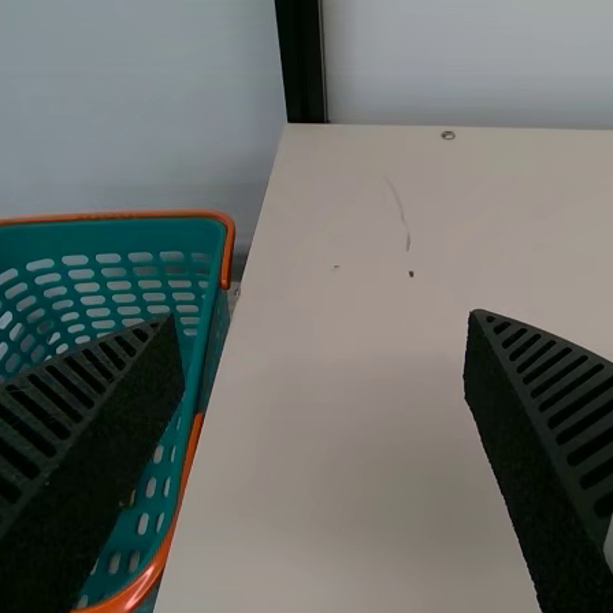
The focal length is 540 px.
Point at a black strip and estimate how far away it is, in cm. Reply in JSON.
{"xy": [300, 23], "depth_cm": 49.3}
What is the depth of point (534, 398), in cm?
9.8
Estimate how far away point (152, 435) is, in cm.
11.7
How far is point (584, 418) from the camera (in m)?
0.09
